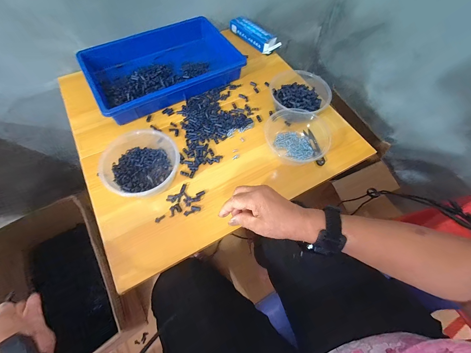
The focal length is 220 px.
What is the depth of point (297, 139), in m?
0.464
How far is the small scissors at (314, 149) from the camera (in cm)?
50.8
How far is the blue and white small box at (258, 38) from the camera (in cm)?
68.5
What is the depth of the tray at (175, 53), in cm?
58.7
